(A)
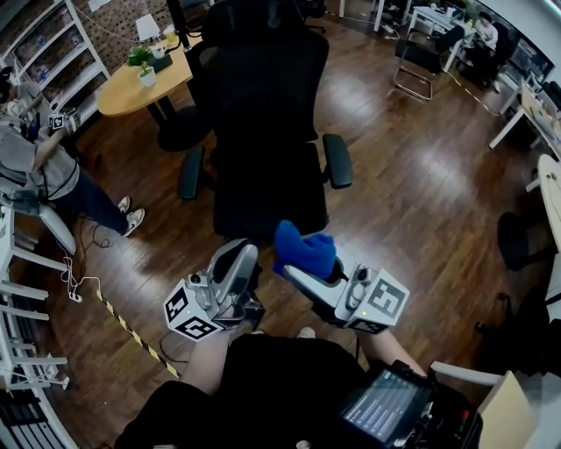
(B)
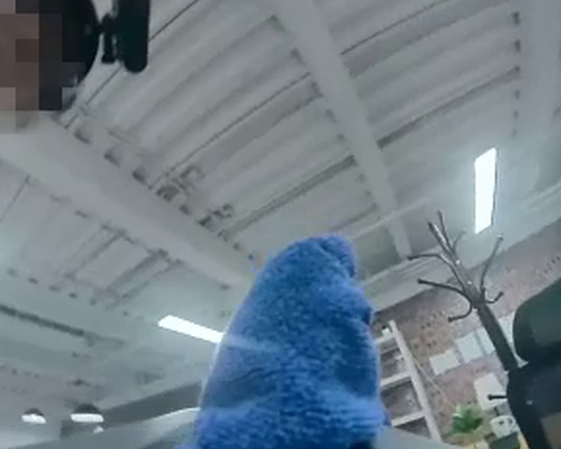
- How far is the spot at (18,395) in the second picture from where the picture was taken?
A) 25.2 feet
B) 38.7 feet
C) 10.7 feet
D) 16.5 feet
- C)
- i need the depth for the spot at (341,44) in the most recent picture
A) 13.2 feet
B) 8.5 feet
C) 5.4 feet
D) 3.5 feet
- C)
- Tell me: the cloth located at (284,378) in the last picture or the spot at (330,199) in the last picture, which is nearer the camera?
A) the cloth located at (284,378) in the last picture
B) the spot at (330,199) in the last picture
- A)
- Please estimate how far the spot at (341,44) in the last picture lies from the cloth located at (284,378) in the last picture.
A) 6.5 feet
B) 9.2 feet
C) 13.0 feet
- A)
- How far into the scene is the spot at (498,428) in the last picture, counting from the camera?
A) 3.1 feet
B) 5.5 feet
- A)
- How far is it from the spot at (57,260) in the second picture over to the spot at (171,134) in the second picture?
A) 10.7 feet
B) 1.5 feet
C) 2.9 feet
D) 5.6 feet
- D)
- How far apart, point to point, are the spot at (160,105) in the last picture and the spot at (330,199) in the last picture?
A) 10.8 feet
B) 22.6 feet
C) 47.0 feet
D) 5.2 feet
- D)
